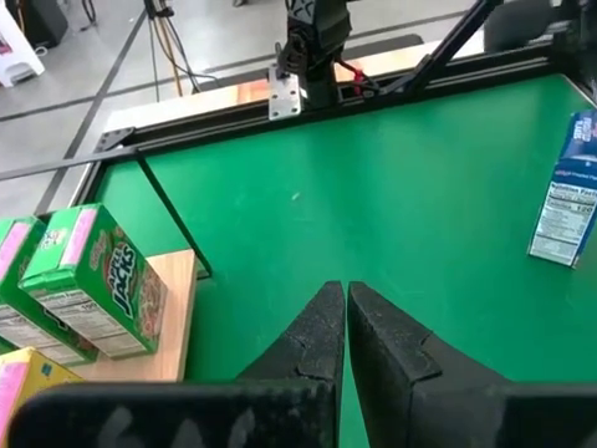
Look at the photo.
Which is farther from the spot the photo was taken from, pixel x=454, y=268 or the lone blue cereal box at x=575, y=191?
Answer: Pixel x=454, y=268.
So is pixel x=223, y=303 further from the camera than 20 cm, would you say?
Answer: Yes.
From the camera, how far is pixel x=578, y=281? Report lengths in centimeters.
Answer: 36.5 cm.
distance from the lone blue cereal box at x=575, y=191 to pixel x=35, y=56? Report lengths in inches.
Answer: 160.0 in.
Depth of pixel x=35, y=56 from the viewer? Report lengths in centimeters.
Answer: 333.0 cm.
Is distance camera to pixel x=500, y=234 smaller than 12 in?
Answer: No.
